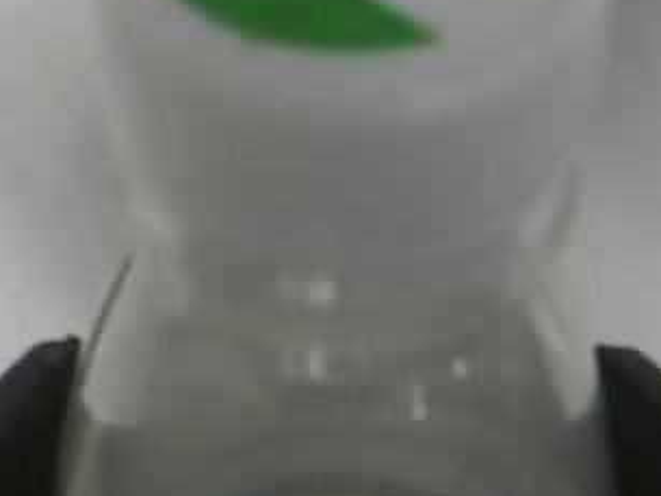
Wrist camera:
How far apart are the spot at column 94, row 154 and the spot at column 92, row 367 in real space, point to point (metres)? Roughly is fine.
0.04 m

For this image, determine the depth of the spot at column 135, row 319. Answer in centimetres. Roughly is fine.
17 cm

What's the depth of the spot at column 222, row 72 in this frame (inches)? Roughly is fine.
6 in

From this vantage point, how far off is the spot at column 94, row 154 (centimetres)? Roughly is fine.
16 cm

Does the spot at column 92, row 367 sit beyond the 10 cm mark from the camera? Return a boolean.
True

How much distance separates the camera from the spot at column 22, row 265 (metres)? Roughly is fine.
0.17 m

